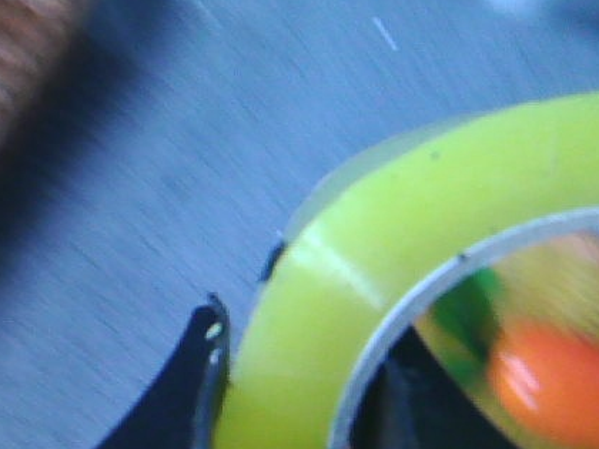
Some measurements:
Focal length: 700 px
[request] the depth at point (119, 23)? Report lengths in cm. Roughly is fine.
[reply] 43 cm.
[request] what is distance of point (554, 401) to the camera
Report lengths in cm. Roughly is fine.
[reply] 29 cm.
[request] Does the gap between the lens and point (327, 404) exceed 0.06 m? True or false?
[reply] True.
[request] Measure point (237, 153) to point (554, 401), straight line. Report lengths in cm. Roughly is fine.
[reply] 20 cm.
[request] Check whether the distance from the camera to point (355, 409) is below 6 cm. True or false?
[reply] False.
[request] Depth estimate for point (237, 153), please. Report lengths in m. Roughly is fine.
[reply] 0.39 m.
